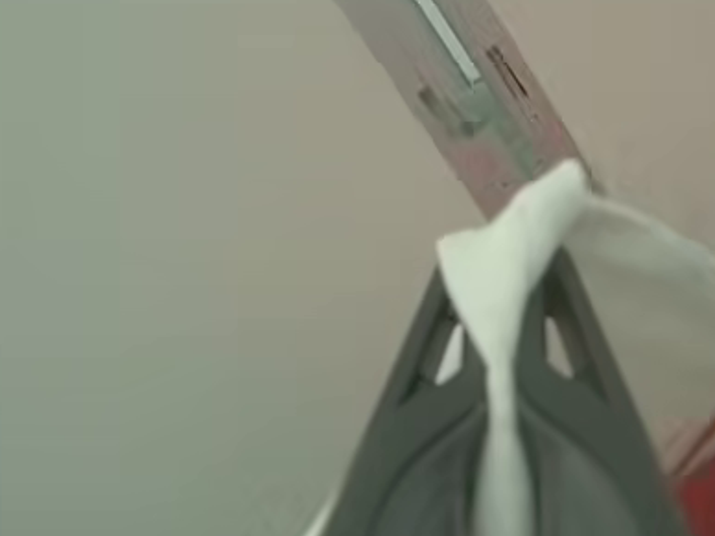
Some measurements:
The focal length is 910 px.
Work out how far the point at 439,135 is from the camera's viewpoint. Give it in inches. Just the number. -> 19.6
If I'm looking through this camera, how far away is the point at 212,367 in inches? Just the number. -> 24.8
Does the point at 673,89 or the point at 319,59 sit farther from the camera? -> point at 319,59
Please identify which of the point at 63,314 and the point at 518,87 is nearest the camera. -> point at 518,87
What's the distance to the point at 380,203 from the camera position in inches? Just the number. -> 20.8
